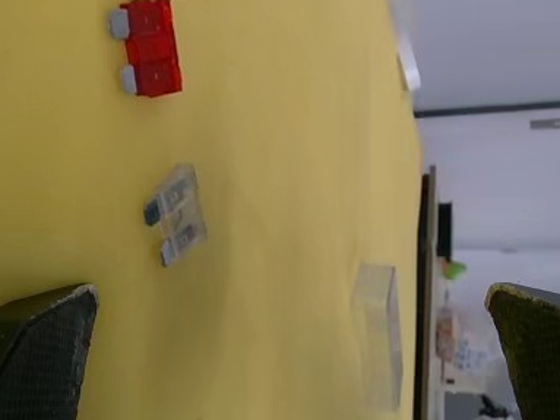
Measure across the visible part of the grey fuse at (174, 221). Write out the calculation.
Physical span ≈ 1.8 cm
Edge pixels: (166, 177), (180, 255)
Span in the image = sqrt((180 - 166)^2 + (255 - 177)^2) = 79 px
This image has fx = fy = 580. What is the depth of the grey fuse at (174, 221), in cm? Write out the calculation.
Depth = focal length * physical span / span in the image = 580 * 1.8 / 79 = 13.2 cm
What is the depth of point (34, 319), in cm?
7.3
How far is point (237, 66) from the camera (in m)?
0.168
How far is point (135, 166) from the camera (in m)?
0.118
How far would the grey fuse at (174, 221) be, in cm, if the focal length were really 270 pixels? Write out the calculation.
Depth = focal length * physical span / span in the image = 270 * 1.8 / 79 = 6.2 cm
